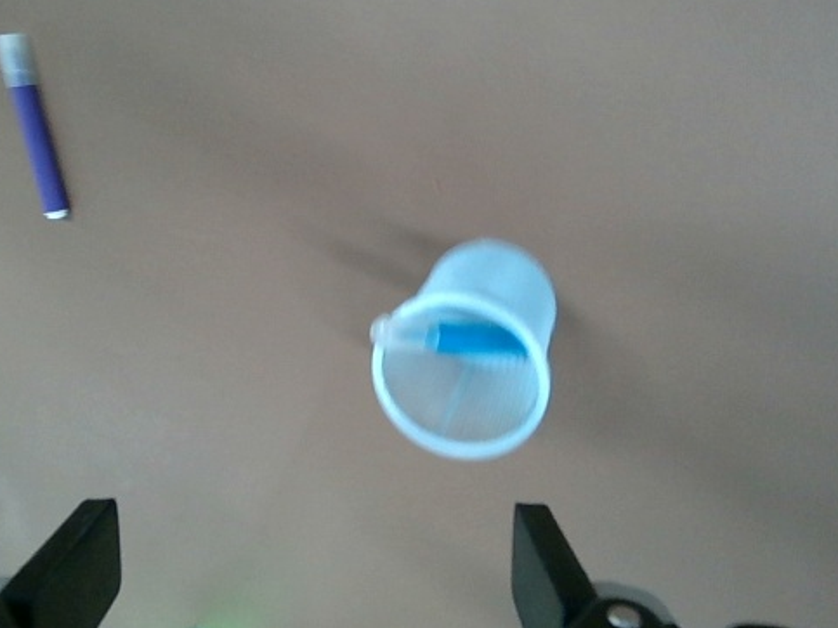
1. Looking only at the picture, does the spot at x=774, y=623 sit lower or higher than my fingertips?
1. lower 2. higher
1
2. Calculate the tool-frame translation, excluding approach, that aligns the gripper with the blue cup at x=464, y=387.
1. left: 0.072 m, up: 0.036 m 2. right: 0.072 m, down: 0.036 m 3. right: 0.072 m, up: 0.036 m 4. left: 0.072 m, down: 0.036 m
2
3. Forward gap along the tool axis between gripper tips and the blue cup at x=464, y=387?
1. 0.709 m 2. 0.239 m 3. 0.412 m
2
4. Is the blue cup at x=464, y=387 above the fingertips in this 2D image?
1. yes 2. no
1
